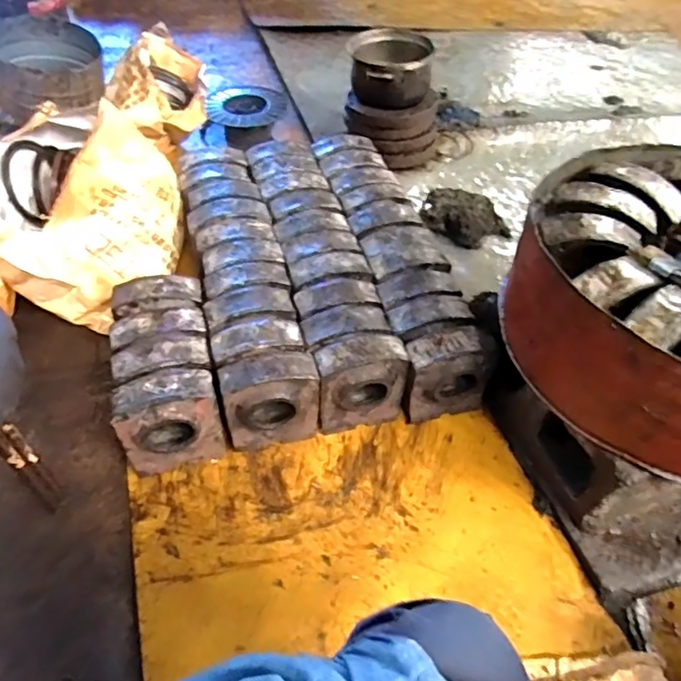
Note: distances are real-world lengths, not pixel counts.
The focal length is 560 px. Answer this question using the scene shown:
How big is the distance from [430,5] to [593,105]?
0.918m

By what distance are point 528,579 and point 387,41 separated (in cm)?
123.7

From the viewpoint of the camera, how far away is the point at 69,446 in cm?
96.0

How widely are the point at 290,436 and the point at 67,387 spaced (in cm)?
42.0

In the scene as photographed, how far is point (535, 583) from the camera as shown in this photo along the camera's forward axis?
0.838 meters

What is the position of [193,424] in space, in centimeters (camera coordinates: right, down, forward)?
(-22.7, 12.9, 85.8)

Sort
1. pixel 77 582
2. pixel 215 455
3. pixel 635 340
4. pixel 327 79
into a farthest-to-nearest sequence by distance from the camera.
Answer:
1. pixel 327 79
2. pixel 215 455
3. pixel 77 582
4. pixel 635 340

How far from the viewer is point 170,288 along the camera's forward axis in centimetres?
98.4

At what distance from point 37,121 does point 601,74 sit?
177.8cm

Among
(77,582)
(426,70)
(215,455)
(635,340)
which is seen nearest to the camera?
(635,340)

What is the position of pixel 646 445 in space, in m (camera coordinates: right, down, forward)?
(0.399, 0.137, 0.728)

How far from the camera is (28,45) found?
1235 mm

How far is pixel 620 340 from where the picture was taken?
69.4 cm

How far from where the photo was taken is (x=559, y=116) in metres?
1.664

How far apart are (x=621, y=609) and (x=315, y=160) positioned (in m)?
1.026

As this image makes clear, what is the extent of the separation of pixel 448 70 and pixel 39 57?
1285 mm

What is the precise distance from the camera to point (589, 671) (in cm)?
74.7

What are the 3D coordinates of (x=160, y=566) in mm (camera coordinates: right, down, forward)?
(-269, 337, 831)

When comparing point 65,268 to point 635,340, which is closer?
point 635,340

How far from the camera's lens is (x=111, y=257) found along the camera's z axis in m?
1.065

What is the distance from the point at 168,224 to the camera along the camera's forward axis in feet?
3.659

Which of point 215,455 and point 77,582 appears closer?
point 77,582
